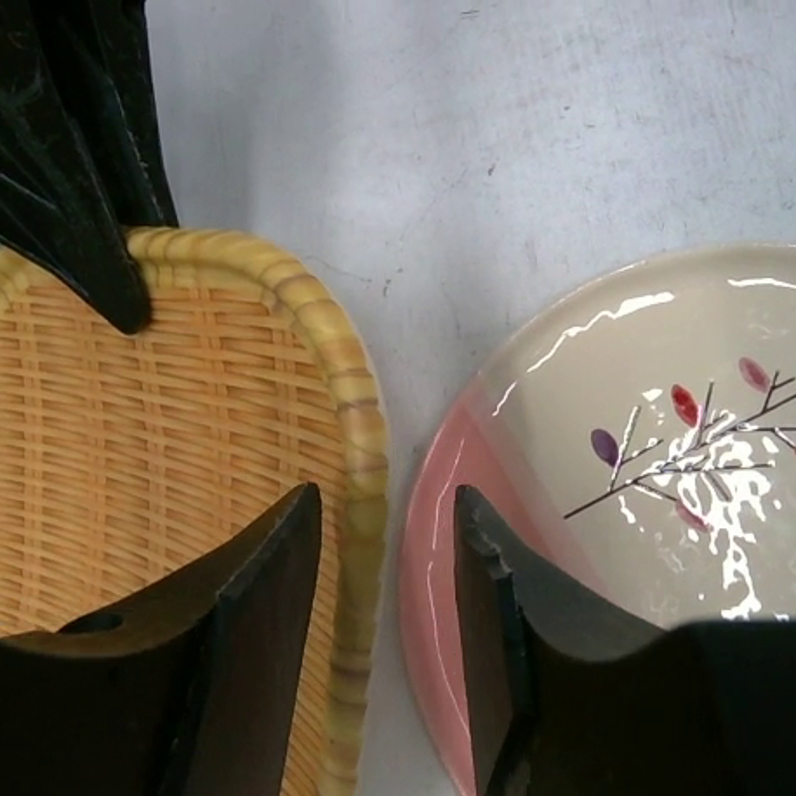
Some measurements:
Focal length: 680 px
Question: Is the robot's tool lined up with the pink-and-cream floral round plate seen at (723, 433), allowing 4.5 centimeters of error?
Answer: No

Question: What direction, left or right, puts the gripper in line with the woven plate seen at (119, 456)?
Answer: Left

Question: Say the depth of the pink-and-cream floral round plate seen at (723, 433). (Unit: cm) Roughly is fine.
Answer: 21 centimeters

